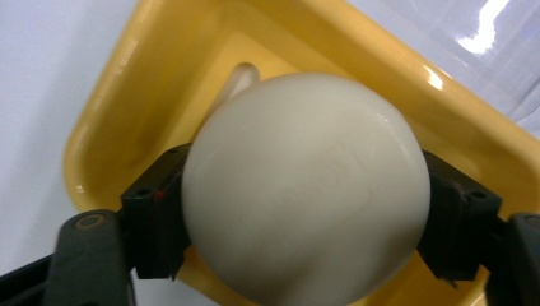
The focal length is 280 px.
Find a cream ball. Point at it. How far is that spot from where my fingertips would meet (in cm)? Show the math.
Where the fingertips would meet: at (293, 171), depth ≈ 11.4 cm
Cream ball: at (306, 181), depth ≈ 6.7 cm
Forward = object depth - fingertip depth = 6.7 - 11.4 = -4.7 cm
Right of the fingertips ≈ -0.1 cm
Down from the fingertips ≈ -0.1 cm
Total distance = √(forward² + right² + down²) = √((-4.7)² + (-0.1)² + (-0.1)²) = 4.7 cm
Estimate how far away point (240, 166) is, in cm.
6.9
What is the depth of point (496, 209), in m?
0.066
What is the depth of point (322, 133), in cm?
6.6
